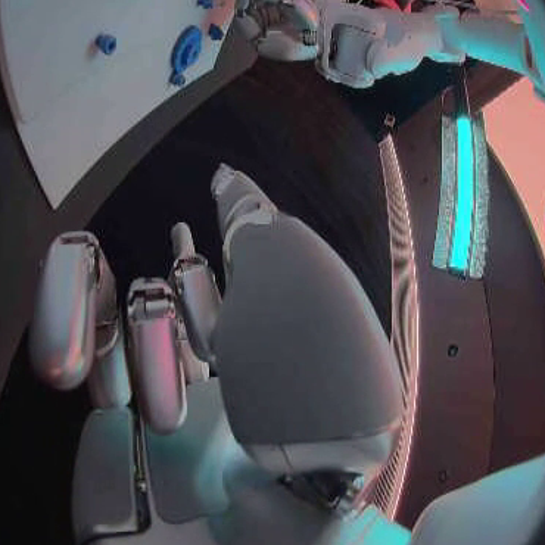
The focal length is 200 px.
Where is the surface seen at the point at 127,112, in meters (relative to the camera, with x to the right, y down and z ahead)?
(-0.183, -0.169, 0.180)

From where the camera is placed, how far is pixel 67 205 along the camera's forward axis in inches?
6.30

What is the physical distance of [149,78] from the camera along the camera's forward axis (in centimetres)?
17.7

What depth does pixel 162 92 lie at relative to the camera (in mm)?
228

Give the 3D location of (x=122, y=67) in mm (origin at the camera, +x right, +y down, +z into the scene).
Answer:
(-145, -169, 121)

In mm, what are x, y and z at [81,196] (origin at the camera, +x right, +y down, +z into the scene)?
(-261, -84, 185)

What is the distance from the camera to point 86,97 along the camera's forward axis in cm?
10.0

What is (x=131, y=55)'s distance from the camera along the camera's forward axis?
0.12 metres

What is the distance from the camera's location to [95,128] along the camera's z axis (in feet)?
0.46

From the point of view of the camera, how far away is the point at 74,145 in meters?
0.12

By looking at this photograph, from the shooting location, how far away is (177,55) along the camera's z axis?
18.5 centimetres

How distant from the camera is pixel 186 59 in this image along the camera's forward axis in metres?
0.20
